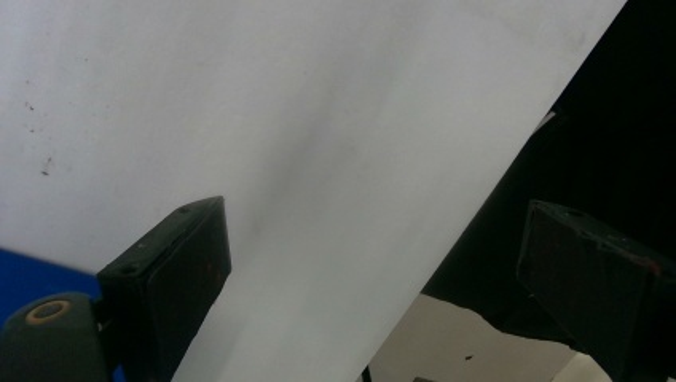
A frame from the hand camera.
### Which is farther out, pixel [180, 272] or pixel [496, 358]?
pixel [496, 358]

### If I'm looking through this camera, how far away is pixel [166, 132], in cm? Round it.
20

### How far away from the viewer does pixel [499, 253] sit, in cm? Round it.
41

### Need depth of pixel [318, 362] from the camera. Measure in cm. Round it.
29

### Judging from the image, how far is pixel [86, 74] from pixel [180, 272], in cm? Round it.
17

